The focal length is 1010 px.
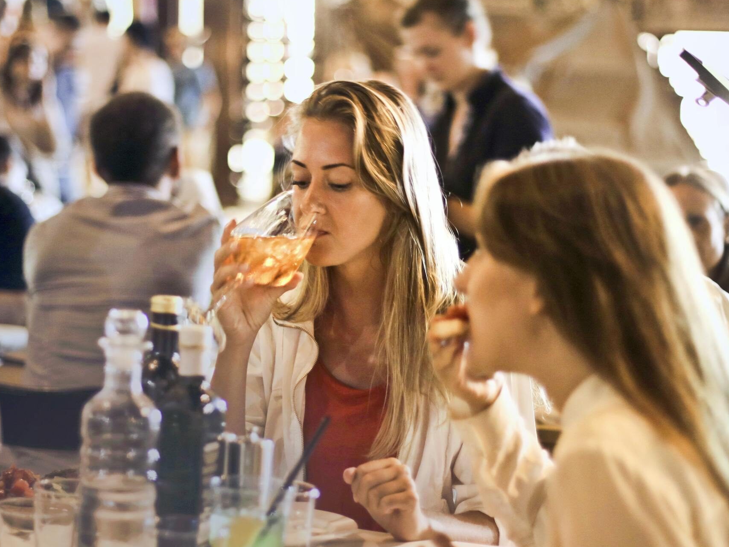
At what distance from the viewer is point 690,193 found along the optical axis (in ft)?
10.5

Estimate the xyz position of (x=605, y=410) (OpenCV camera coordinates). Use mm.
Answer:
(235, 133, 975)

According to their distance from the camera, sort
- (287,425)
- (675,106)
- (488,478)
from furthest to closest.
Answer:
(675,106), (287,425), (488,478)

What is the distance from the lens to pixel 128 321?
1194mm

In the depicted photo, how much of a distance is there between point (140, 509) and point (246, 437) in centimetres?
16

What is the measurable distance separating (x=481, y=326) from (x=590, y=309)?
127 millimetres

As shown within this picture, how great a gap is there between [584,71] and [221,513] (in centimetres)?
785

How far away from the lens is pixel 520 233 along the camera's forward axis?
1.03 m

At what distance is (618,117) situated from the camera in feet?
26.9

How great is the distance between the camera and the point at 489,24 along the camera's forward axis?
887 cm

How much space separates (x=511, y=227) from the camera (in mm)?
1036

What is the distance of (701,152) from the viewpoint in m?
7.81

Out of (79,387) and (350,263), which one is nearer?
(350,263)

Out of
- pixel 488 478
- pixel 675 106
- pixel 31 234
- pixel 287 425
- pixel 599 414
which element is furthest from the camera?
pixel 675 106

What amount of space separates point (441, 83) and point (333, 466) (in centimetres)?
258

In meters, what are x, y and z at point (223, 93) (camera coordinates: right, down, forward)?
(-1.34, -1.71, 9.67)

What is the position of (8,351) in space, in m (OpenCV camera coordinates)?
(-1.21, 0.27, 3.47)

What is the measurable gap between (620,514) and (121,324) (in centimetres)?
61

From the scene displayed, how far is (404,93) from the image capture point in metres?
2.00

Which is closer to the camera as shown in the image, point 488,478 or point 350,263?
point 488,478

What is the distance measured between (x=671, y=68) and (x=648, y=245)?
7.56 meters

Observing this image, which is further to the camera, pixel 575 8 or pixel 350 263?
pixel 575 8

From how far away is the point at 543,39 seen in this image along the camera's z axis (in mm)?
8771
